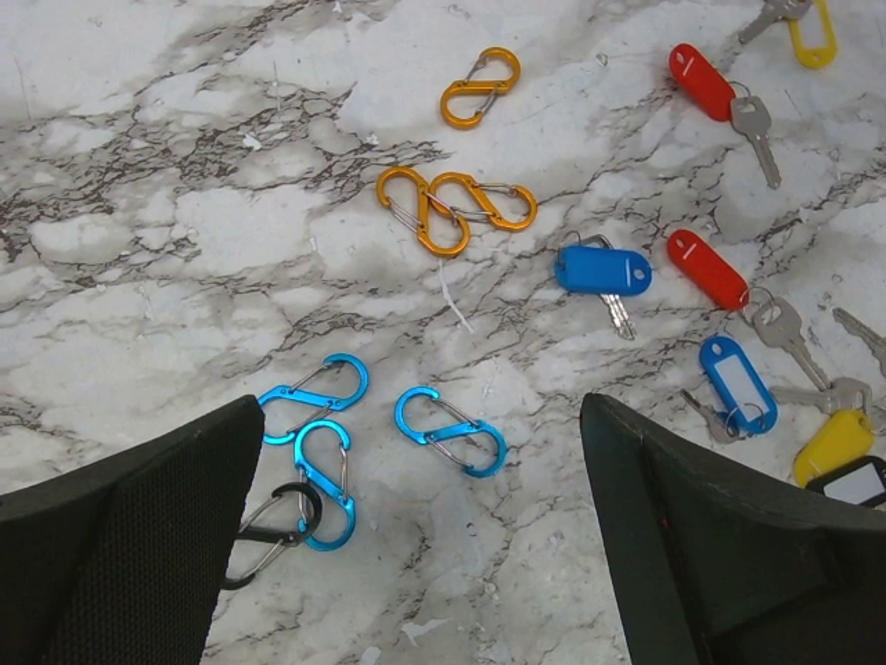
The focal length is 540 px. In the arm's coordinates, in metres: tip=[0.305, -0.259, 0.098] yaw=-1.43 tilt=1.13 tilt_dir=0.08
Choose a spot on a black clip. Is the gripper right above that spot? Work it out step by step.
Black clip: pixel (270, 532)
Going straight down, the gripper lands at: (405, 431)
Gap right in the image ≈ -0.053 m
Gap up in the image ≈ -0.039 m
Image right, in the arm's axes = (cos(yaw), sin(yaw)) = (cos(-1.43), sin(-1.43)) = (0.140, -0.990)
Image up, in the arm's axes = (-sin(yaw), cos(yaw)) = (0.990, 0.140)
Move = gap right × image right + gap up × image up = -0.053 × (0.140, -0.990) + (-0.039) × (0.990, 0.140) = (-0.046, 0.047) m
Goal = tip + move = (0.305, -0.259) + (-0.046, 0.047) = (0.259, -0.212) m
Distance to move = √((-0.046)² + 0.047²) = 0.066 m
Lined up (within 0.02 m)? 0.066 ≥ 0.02, so no
